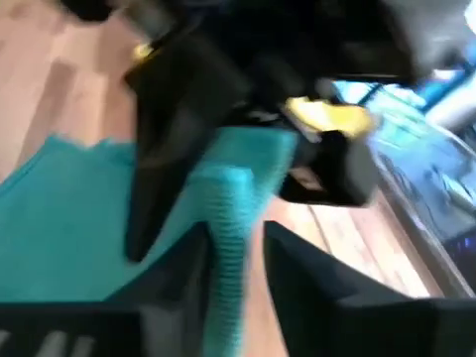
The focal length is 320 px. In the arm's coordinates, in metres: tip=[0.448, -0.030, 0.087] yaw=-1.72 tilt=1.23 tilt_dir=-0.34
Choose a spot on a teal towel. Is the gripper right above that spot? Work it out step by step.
Teal towel: at (28, 247)
Going straight down, the gripper lands at: (143, 331)
Offset right in the picture ≈ -0.066 m
Offset up in the picture ≈ 0.023 m
Picture right, in the arm's axes = (cos(yaw), sin(yaw)) = (cos(-1.72), sin(-1.72)) = (-0.149, -0.989)
Picture up, in the arm's axes = (-sin(yaw), cos(yaw)) = (0.989, -0.149)
Move = offset right * picture right + offset up * picture up = -0.066 * (-0.149, -0.989) + 0.023 * (0.989, -0.149) = (0.033, 0.062) m
Target = tip + move = (0.448, -0.030) + (0.033, 0.062) = (0.481, 0.032) m
Length of the move = sqrt(0.033^2 + 0.062^2) = 0.070 m
Lined up (within 0.02 m)? 0.070 >= 0.02, so no
